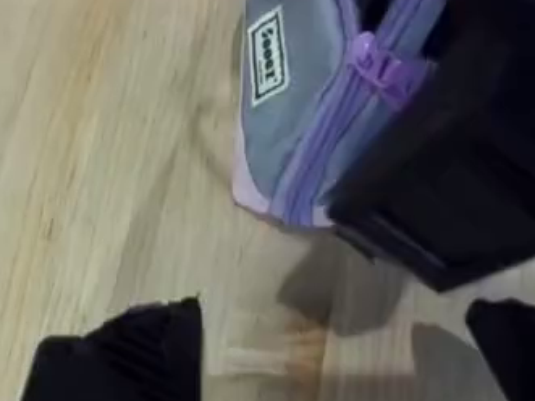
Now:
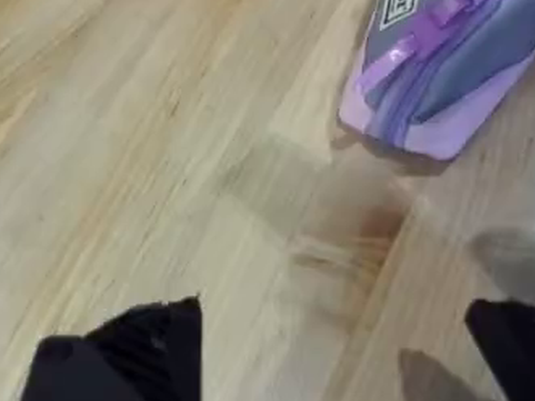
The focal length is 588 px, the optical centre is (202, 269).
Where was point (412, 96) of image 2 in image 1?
[307, 182]
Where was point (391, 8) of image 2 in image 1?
[260, 77]
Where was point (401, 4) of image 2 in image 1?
[270, 73]
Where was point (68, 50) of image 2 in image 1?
out of view
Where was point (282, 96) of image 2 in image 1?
[166, 184]
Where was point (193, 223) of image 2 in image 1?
hidden
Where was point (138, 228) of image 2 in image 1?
hidden
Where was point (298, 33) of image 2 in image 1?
[165, 101]
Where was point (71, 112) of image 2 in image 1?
out of view
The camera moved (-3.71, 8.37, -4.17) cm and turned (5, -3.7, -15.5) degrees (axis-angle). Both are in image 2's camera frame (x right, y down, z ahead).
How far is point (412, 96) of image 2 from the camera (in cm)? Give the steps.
Same point in image 1: (307, 182)
Lens distortion: small
Without the rotation = (307, 182) rotated by (-5, 3.7, 15.5) degrees = (358, 269)
Parallax in y = 269 - 96 = 173 px
Pixels from centre = 269 - 269 = 0 px
Depth = (focal length * move down - pixels from centre * move ahead) / parallax = (588 * 8.37 - 0 * (-4.17)) / 173 = (4921.56 - 0) / 173 = 4921.56 / 173 = 28.4 cm
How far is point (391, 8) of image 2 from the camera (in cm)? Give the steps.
Same point in image 1: (260, 77)
Lens distortion: small
Without the rotation = (260, 77) rotated by (-5, 3.7, 15.5) degrees = (338, 157)
Parallax in y = 157 - 8 = 149 px
Pixels from centre = 157 - 269 = -112 px
Depth = (focal length * move down - pixels from centre * move ahead) / parallax = (588 * 8.37 - (-112) * (-4.17)) / 149 = (4921.56 - 467.04) / 149 = 4454.52 / 149 = 29.9 cm
